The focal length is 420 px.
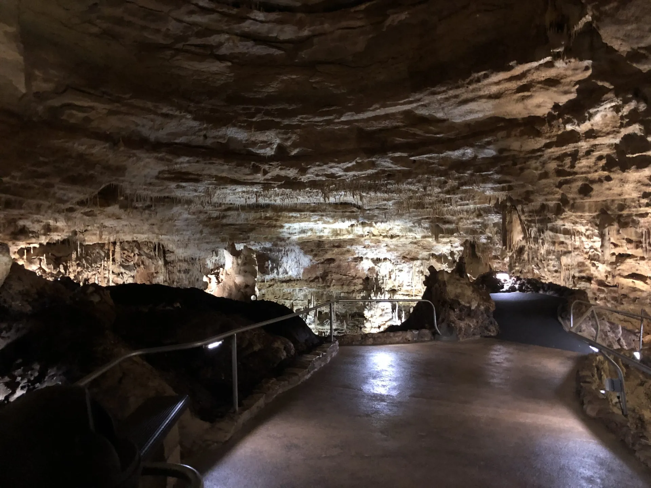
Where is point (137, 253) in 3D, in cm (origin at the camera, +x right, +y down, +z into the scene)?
(-930, 49, 2055)

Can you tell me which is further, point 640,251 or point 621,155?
point 640,251

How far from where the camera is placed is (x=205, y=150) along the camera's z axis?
9.45 m

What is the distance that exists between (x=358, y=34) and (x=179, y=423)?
254 inches

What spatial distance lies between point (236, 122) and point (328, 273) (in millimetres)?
14297

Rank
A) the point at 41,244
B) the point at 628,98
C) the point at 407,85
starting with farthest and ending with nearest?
the point at 41,244 → the point at 407,85 → the point at 628,98

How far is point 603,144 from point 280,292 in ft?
57.8

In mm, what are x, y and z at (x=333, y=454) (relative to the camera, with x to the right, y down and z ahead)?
(67, 1851, 3656)

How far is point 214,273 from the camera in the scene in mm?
23781

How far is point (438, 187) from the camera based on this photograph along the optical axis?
443 inches

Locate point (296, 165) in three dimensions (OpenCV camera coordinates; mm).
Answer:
(-712, -1899, 10109)

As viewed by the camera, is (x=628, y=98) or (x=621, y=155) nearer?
(x=628, y=98)

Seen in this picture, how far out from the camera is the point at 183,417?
3588 mm

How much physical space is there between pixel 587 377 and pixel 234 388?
4.90m

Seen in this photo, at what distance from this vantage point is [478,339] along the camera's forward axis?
30.8 ft

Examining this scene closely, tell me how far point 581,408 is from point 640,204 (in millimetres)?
7410

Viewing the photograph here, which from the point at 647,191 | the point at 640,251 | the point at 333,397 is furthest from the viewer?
the point at 640,251

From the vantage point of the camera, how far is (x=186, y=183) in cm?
1122

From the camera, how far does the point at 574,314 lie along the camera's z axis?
10.7 metres

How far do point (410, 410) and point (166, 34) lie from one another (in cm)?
678

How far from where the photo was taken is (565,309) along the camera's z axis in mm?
11328

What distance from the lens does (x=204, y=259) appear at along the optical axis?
73.9 ft

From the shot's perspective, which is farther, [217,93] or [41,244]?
[41,244]
